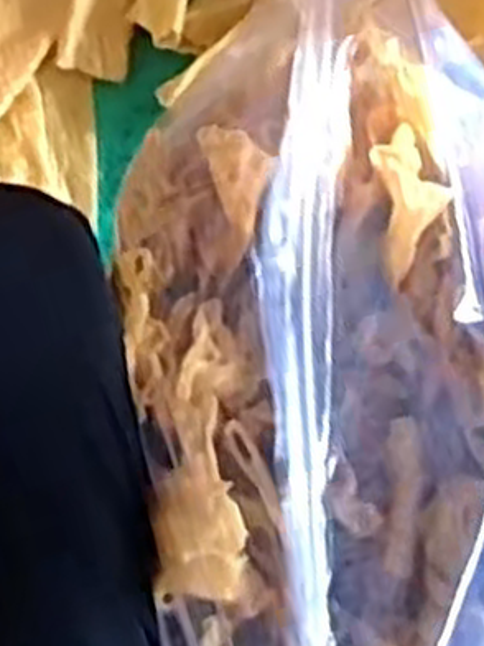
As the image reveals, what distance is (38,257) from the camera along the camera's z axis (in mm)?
468

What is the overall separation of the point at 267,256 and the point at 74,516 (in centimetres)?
11.8

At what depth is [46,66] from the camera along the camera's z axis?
89.1 centimetres

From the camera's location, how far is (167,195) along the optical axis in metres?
0.515

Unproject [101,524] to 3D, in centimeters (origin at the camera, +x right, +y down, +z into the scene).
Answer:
(-5.1, 7.2, 45.7)

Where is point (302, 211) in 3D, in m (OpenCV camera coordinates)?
(0.023, -0.043, 0.474)

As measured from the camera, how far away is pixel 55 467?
45.4 cm

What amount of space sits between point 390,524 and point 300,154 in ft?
0.512

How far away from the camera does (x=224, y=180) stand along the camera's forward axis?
1.562ft

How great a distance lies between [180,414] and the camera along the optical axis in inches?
19.52

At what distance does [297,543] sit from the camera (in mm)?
420

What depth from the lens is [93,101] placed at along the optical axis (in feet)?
2.955

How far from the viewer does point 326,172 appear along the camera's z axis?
474mm

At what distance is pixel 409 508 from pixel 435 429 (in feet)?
0.123

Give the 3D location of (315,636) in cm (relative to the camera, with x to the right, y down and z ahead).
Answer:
(2.3, 9.9, 41.0)
